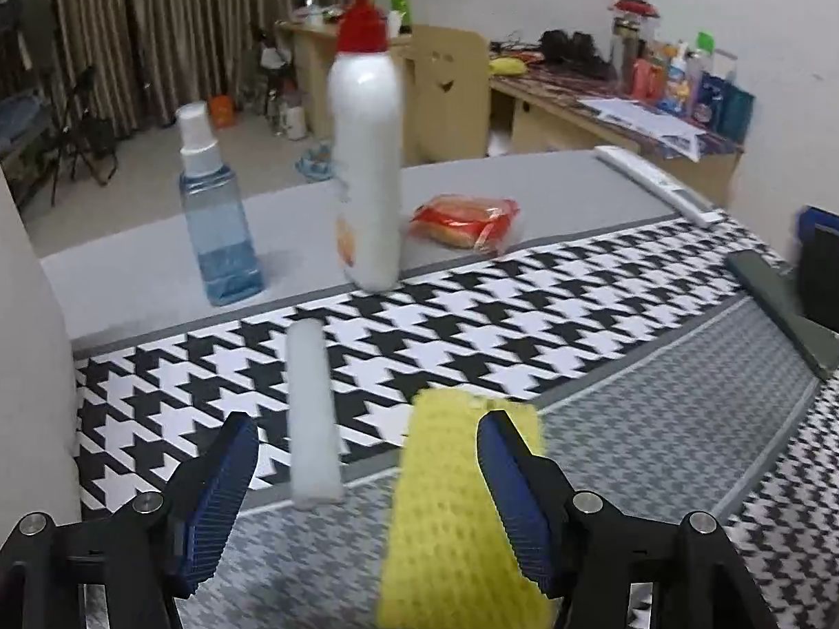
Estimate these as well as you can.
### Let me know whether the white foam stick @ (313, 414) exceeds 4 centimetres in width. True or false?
False.

